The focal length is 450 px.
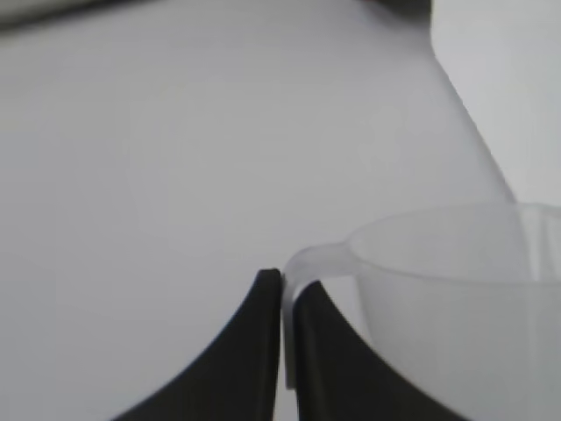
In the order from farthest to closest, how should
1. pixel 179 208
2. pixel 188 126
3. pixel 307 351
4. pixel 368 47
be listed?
1. pixel 368 47
2. pixel 188 126
3. pixel 179 208
4. pixel 307 351

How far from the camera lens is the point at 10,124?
54.1 centimetres

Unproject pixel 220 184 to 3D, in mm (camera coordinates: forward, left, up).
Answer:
(520, 75, 16)

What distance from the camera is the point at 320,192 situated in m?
0.530

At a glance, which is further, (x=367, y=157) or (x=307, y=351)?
(x=367, y=157)

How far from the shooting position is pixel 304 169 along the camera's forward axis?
0.547 m

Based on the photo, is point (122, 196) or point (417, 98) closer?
point (122, 196)

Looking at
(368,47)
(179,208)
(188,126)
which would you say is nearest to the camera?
(179,208)

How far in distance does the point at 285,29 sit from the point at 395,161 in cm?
29.4

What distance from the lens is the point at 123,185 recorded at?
504mm

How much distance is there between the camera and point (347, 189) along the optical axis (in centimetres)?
53.7

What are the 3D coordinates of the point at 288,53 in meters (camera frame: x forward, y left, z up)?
(0.672, -0.004, 0.216)

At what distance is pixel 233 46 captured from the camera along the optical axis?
666 mm

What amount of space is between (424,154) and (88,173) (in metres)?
0.404

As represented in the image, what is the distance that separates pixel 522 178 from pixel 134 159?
42.4 cm

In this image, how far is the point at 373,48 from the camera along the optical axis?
0.692m

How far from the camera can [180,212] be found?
19.30 inches

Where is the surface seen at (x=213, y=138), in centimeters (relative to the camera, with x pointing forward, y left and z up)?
(56.0, 9.0, 7.5)

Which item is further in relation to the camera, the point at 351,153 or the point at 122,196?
the point at 351,153

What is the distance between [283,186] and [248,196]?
0.044 metres

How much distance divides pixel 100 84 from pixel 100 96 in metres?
0.023

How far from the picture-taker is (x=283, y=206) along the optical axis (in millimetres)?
512

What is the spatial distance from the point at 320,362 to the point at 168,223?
0.423m
